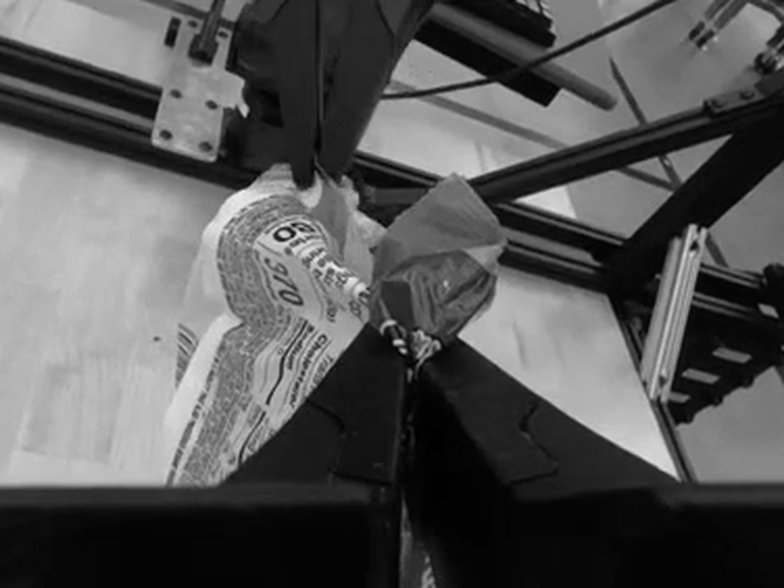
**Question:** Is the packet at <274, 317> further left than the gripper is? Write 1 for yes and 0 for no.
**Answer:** 1

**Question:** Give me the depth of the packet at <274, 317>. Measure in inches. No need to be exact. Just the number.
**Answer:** 5

